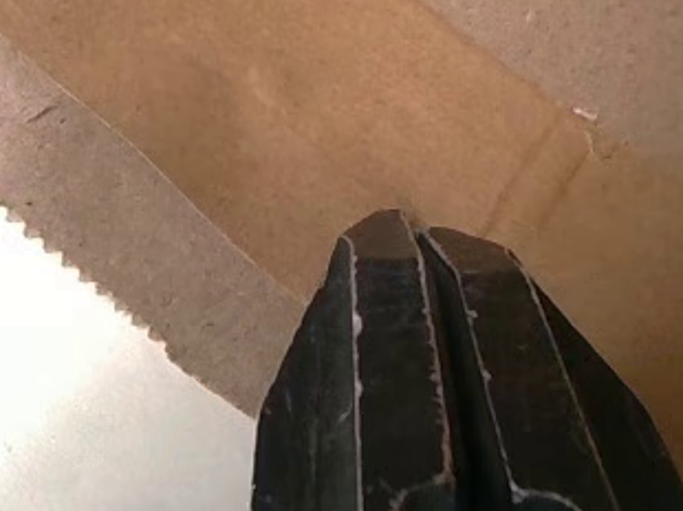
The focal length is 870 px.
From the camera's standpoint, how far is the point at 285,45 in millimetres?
111

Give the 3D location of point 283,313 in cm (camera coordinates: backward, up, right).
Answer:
(-10.3, -0.7, -0.7)

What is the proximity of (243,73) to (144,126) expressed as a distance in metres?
0.015

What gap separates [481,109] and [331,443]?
0.063 metres

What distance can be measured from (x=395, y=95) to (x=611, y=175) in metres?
0.032

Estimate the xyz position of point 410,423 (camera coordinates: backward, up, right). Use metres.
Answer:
(-0.065, -0.012, 0.005)

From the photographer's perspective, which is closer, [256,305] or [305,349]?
[305,349]

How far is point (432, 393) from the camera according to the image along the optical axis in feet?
0.222

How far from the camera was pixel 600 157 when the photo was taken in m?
0.118

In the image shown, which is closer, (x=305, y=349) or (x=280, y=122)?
(x=305, y=349)

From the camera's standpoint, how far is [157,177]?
0.101 metres

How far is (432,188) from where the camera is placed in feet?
0.364

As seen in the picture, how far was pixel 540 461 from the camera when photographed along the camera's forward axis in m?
0.063

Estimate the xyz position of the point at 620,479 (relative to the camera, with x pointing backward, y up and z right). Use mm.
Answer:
(-63, -16, 20)

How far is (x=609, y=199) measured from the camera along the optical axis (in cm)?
11.7

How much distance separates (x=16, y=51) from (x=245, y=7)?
0.095 ft

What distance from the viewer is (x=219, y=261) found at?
4.00 inches

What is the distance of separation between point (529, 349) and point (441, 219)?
41 millimetres

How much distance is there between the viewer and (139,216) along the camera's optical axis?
10.1 cm

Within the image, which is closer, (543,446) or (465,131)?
(543,446)

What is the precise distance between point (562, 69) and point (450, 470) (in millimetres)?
74
